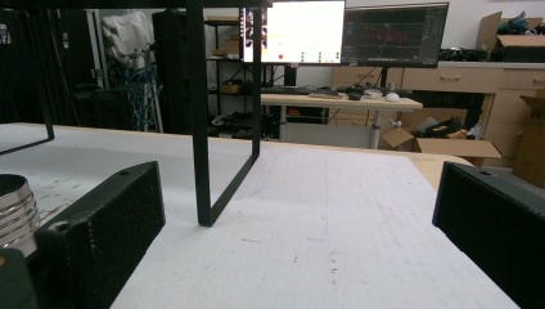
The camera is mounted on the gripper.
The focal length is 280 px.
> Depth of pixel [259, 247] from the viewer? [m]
Approximately 0.215 m.
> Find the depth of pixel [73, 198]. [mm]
Pixel [73, 198] sits about 280 mm away.
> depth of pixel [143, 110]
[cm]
It's roughly 220.6 cm from the lens.
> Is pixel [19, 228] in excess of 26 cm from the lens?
no
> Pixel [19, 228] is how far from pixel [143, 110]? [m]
Approximately 2.302 m.
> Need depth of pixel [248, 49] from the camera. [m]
Roughly 1.664 m from the viewpoint.
